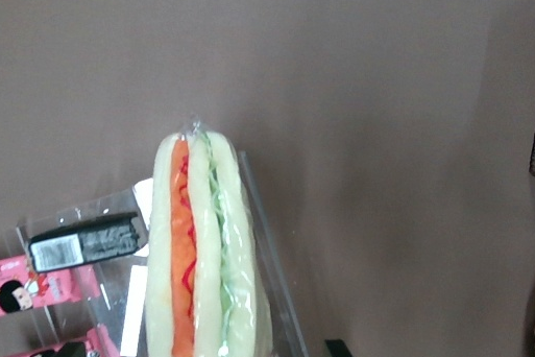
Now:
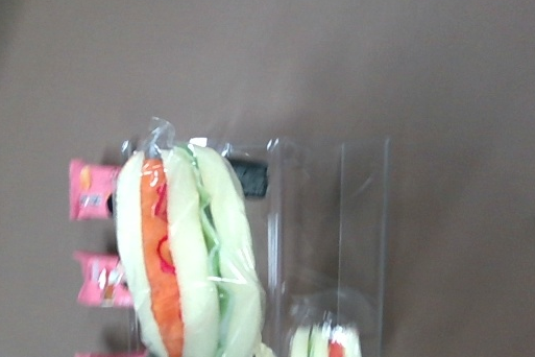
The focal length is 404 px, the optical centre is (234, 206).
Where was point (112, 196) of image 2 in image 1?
[3, 290]
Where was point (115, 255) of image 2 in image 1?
[35, 347]
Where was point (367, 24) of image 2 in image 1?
[218, 40]
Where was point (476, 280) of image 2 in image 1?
[406, 258]
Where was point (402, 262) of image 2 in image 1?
[329, 263]
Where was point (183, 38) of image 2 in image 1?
[39, 104]
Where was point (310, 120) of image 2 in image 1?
hidden
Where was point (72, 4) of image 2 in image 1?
out of view
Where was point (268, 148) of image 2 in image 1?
hidden
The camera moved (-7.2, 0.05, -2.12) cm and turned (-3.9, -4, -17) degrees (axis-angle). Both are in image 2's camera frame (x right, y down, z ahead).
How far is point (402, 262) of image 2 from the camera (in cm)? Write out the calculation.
Match in image 1: (329, 263)
Lens distortion: small
Without the rotation = (329, 263) rotated by (3.9, 4, 17) degrees = (341, 266)
Disparity in x = 341 - 402 = -61 px
Pixels from centre = 341 - 234 = 107 px
Depth = (focal length * move right - pixels from centre * move ahead) / disparity = (404 * (-7.2) - 107 * (-2.12)) / (-61) = (-2908.8 - (-226.84)) / (-61) = -2681.96 / (-61) = 44.0 cm
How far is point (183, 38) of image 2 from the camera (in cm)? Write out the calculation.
Match in image 1: (39, 104)
Lens distortion: small
Without the rotation = (39, 104) rotated by (3.9, 4, 17) degrees = (110, 29)
Disparity in x = 110 - 183 = -73 px
Pixels from centre = 110 - 234 = -124 px
Depth = (focal length * move right - pixels from centre * move ahead) / disparity = (404 * (-7.2) - (-124) * (-2.12)) / (-73) = (-2908.8 - 262.88) / (-73) = -3171.68 / (-73) = 43.4 cm
